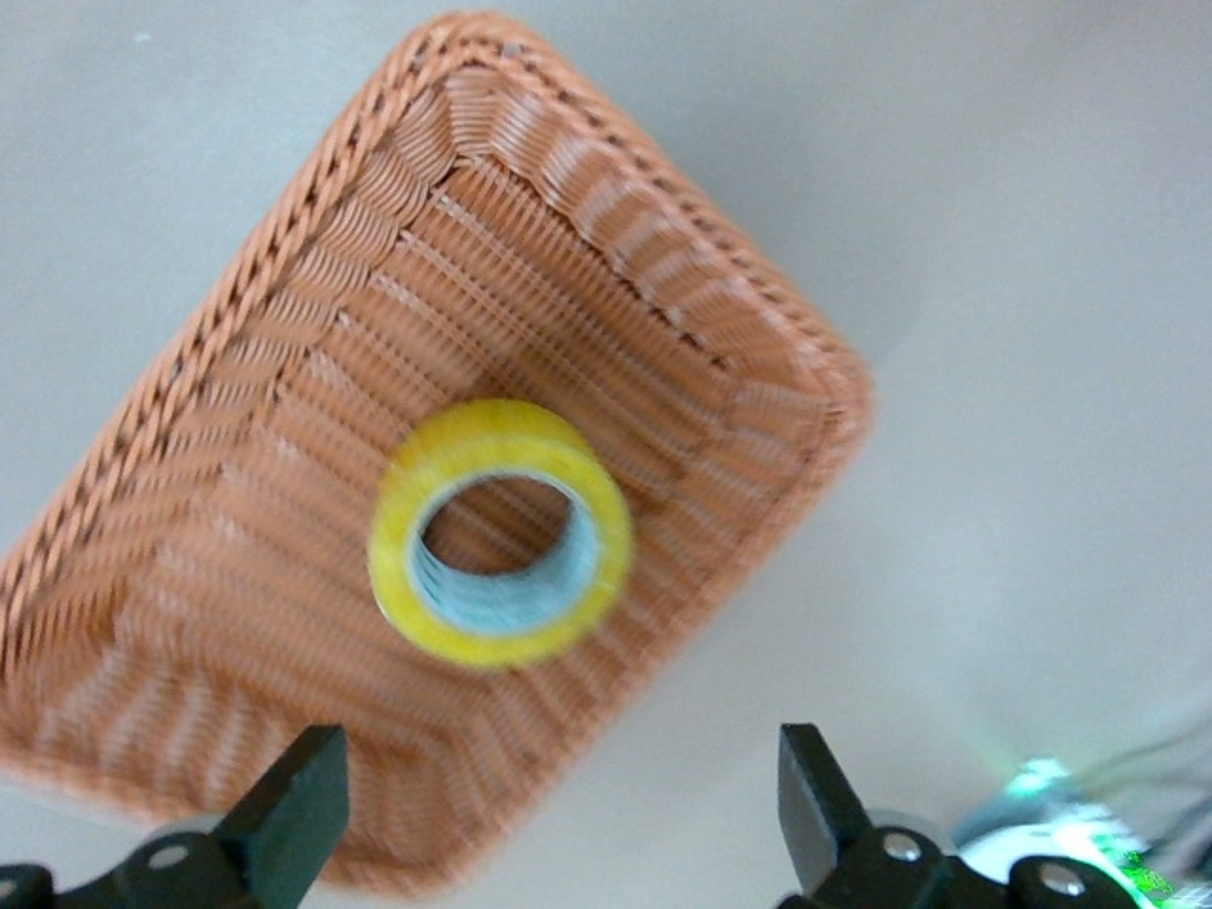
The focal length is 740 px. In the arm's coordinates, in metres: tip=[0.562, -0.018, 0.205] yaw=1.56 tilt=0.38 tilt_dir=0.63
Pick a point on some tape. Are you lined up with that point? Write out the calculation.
Tape: at (519, 616)
Going straight down, the gripper lands at: (488, 436)
Error right in the image ≈ 0.005 m
Error up in the image ≈ -0.074 m
Image right, in the arm's axes = (cos(yaw), sin(yaw)) = (cos(1.56), sin(1.56)) = (0.011, 1.000)
Image up, in the arm's axes = (-sin(yaw), cos(yaw)) = (-1.000, 0.011)
Move = error right × image right + error up × image up = 0.005 × (0.011, 1.000) + (-0.074) × (-1.000, 0.011) = (0.074, 0.004) m
Goal = tip + move = (0.562, -0.018) + (0.074, 0.004) = (0.636, -0.014) m
Length of the move = √(0.074² + 0.004²) = 0.074 m
Lined up (within 0.02 m)? 0.074 ≥ 0.02, so no
